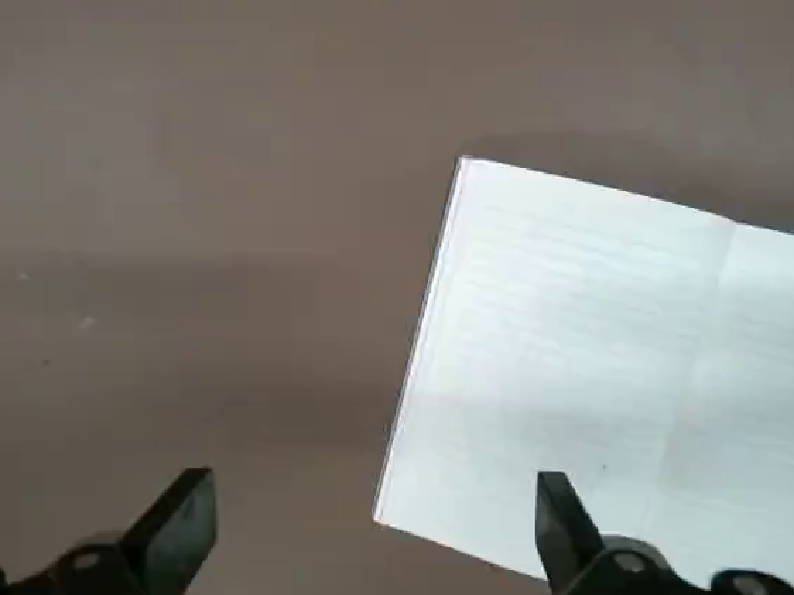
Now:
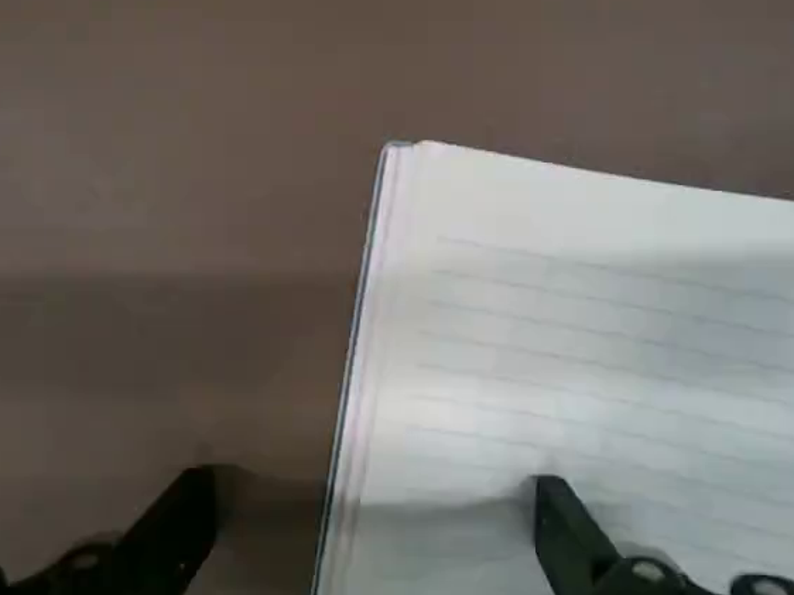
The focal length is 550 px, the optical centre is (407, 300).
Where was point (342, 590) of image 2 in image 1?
[419, 370]
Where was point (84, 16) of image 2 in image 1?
[315, 82]
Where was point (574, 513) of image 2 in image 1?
on the gripper
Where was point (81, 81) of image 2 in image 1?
[311, 113]
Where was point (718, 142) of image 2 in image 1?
[619, 164]
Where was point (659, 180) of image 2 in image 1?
[588, 181]
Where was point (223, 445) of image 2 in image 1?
[366, 296]
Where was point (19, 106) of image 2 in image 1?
[280, 124]
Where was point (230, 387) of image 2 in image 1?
[372, 268]
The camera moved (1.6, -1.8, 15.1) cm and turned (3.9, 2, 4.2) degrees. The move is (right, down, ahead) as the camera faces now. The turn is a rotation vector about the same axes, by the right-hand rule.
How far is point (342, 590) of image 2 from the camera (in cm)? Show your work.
In image 1: (419, 370)
Lens distortion: small
Without the rotation = (419, 370) rotated by (-3.9, -2, -4.2) degrees = (406, 408)
Parallax in y = 408 - 590 = -182 px
Pixels from centre = 408 - 300 = 108 px
Depth = (focal length * move down - pixels from centre * move ahead) / parallax = (550 * (-1.8) - 108 * 15.1) / (-182) = (-990 - 1630.8) / (-182) = -2620.8 / (-182) = 14.4 cm
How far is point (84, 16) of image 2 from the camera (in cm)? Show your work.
In image 1: (315, 82)
Lens distortion: small
Without the rotation = (315, 82) rotated by (-3.9, -2, -4.2) degrees = (283, 131)
Parallax in x = 283 - 84 = 199 px
Pixels from centre = 283 - 407 = -124 px
Depth = (focal length * move right - pixels from centre * move ahead) / parallax = (550 * 1.6 - (-124) * 15.1) / 199 = (880 - (-1872.4)) / 199 = 2752.4 / 199 = 13.8 cm
